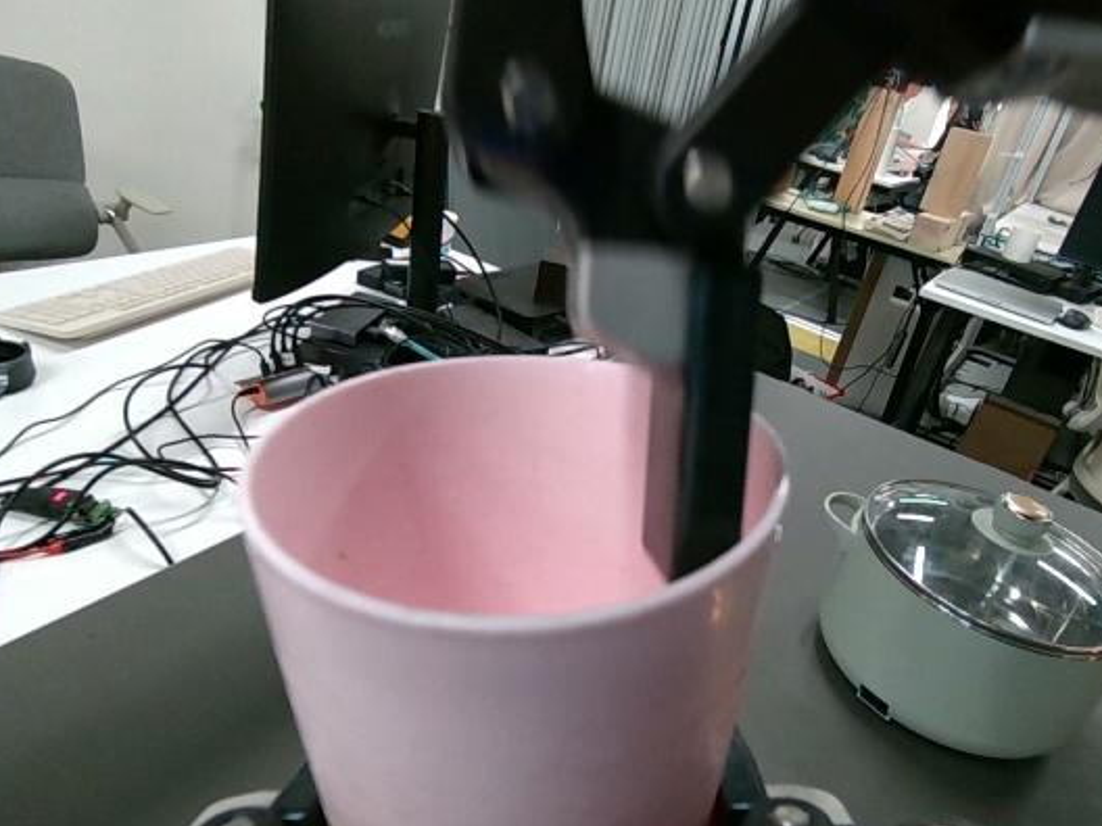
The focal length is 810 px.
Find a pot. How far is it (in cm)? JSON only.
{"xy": [973, 620], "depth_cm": 61.5}
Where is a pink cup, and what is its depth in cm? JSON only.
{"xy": [514, 703], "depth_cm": 8.1}
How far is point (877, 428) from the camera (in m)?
1.228
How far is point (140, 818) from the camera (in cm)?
50.0
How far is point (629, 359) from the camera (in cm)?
10.7
